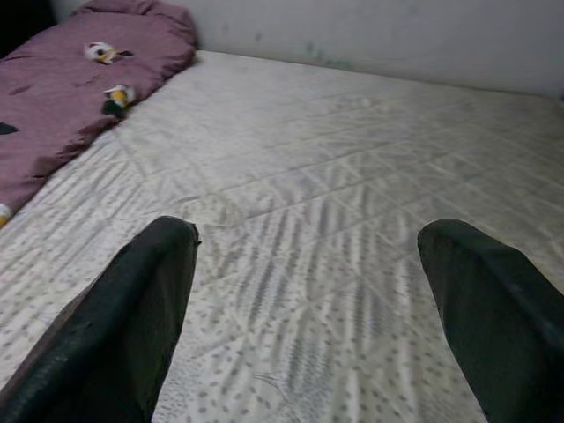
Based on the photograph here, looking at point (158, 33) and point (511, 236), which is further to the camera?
point (158, 33)

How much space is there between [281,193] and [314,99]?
0.456 metres

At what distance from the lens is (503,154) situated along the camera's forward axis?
2.793 ft

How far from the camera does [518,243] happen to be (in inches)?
24.16

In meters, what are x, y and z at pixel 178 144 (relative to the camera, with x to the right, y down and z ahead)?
(-0.232, -0.137, 0.780)

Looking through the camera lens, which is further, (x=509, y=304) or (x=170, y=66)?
(x=170, y=66)

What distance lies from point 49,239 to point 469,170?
809mm

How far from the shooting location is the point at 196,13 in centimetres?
123.6

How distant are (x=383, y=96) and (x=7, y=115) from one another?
956 millimetres

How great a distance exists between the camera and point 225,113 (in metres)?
0.911

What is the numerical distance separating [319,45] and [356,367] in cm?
108.5

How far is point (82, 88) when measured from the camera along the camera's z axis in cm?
90.1

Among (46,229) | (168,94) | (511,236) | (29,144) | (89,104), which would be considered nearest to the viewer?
(46,229)

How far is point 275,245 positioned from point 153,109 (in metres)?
0.554

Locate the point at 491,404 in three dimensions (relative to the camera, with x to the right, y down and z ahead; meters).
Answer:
(0.042, 0.040, 0.073)

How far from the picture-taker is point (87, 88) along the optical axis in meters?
0.901

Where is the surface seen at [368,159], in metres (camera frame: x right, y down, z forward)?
(0.184, -0.105, 0.787)

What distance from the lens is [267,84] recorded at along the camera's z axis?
108.0 cm

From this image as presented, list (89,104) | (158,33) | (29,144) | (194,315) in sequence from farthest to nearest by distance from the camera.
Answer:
(158,33)
(89,104)
(29,144)
(194,315)

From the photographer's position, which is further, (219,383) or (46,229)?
(46,229)

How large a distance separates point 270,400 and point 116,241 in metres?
0.332

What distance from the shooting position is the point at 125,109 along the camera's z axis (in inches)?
34.84

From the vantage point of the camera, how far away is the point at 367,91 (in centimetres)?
109.4
